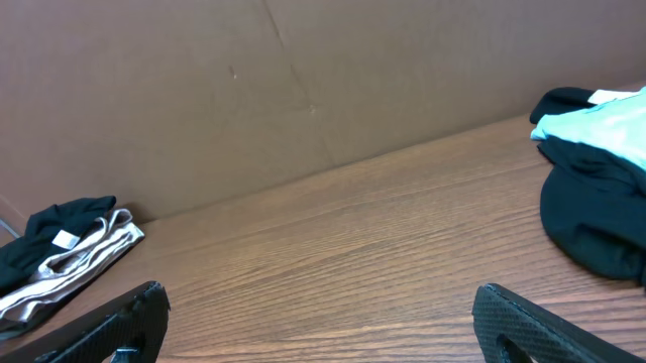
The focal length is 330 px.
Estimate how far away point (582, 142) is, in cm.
38.3
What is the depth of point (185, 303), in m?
0.44
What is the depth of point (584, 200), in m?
0.32
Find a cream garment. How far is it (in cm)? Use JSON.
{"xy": [66, 271], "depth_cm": 57.1}
